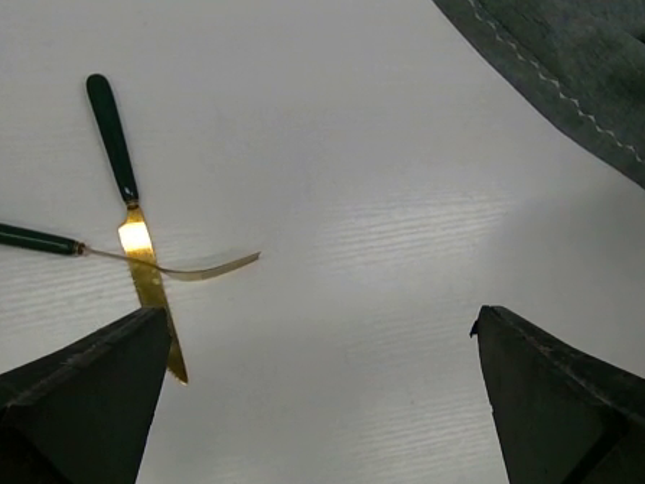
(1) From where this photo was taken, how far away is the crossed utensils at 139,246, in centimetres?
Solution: about 34.9 cm
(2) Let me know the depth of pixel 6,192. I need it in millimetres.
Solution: about 338 mm
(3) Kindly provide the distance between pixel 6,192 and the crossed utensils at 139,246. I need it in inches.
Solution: about 3.2 in
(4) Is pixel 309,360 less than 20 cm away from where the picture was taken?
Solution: no
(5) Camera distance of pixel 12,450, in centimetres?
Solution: about 8.2 cm
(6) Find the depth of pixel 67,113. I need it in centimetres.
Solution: about 35.1 cm
